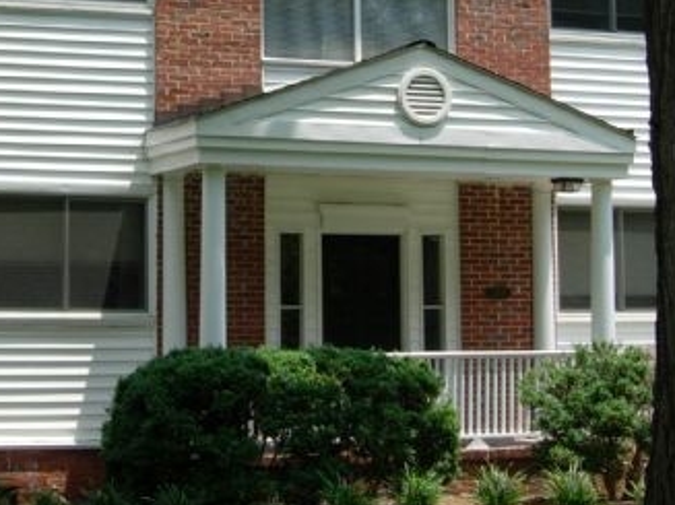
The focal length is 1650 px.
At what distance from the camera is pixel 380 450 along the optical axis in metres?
14.6

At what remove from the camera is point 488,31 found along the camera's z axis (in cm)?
1794

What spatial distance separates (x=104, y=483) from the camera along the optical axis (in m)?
15.5

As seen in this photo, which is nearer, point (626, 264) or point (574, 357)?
point (574, 357)

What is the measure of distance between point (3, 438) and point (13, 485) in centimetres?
117

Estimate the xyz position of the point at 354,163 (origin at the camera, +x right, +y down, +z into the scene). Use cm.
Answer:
(16, -85, 1580)

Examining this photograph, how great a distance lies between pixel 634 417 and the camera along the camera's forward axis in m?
15.3

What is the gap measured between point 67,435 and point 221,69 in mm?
3999

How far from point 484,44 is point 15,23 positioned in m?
5.11

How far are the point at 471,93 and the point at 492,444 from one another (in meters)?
3.44

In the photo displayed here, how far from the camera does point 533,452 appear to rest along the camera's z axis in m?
16.5

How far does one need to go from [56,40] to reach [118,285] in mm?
2512

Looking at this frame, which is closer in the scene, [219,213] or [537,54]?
[219,213]

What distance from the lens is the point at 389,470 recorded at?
1481cm

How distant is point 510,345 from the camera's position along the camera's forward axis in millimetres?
17780

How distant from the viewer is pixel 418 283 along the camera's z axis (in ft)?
58.0

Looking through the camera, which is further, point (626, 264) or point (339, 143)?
point (626, 264)

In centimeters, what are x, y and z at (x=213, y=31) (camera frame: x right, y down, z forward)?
(-126, -225, 1672)

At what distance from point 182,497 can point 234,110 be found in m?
3.72

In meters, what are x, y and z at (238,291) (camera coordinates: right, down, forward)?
(-1.00, 0.39, 16.63)

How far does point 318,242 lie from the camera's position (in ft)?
56.8
